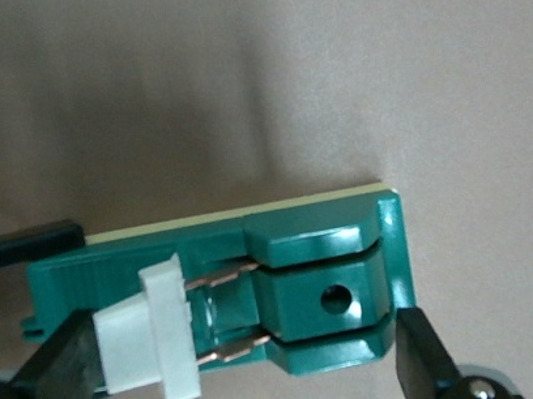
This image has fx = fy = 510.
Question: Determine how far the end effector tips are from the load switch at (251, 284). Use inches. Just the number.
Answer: 0.8

